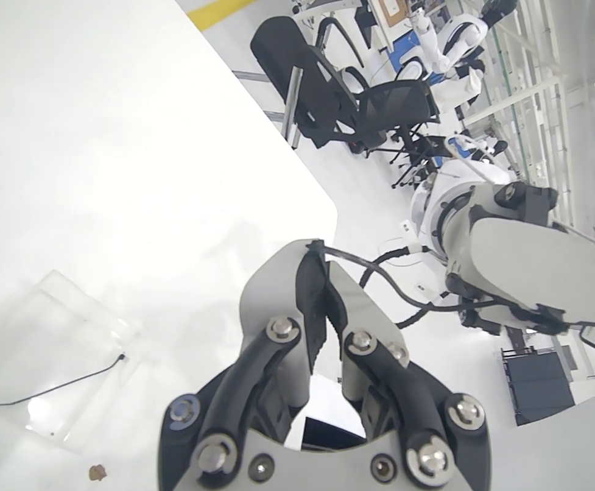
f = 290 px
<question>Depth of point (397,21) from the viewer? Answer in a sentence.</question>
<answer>Seen from the camera, point (397,21) lies at a depth of 2.14 m.</answer>
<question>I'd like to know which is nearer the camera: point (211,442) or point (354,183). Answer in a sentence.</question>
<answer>Of the two, point (211,442) and point (354,183), the one nearest the camera is point (211,442).</answer>
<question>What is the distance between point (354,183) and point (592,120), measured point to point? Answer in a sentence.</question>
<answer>The actual distance between point (354,183) and point (592,120) is close to 4.81 m.</answer>
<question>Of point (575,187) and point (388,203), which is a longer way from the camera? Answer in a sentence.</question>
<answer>Of point (575,187) and point (388,203), the more distant from the viewpoint is point (575,187).</answer>
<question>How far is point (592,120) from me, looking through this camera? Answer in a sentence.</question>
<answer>The camera is separated from point (592,120) by 4.27 m.</answer>
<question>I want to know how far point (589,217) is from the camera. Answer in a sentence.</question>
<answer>Relative to the camera, point (589,217) sits at a depth of 4.83 m.</answer>
